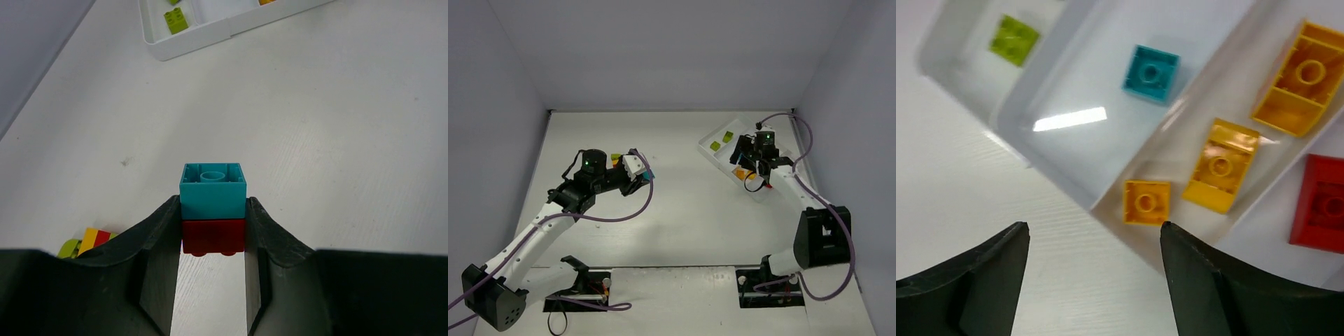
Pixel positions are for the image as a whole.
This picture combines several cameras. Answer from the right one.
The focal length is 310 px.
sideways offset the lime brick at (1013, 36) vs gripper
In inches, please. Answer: Left by 2.5 inches
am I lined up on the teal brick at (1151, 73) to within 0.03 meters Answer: No
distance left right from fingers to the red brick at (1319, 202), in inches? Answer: Right by 5.7 inches
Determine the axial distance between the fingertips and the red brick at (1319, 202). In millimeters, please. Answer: About 39 millimeters
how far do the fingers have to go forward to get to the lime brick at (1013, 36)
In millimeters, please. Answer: About 167 millimeters
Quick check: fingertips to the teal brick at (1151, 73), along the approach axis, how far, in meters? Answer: About 0.123 meters
